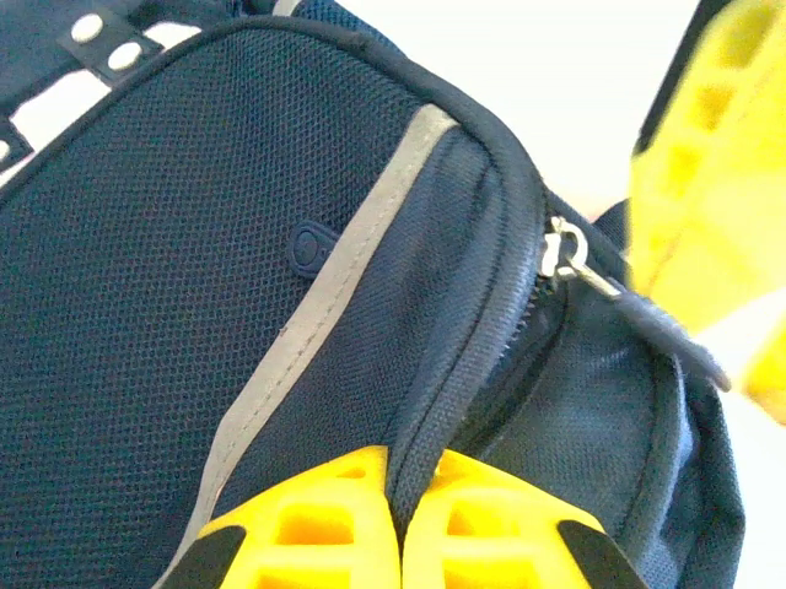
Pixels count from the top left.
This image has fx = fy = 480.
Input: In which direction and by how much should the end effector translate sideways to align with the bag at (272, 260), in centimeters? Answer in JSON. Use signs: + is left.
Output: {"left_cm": 3.4}
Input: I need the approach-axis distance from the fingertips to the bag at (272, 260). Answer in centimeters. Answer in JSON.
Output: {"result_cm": 5.0}
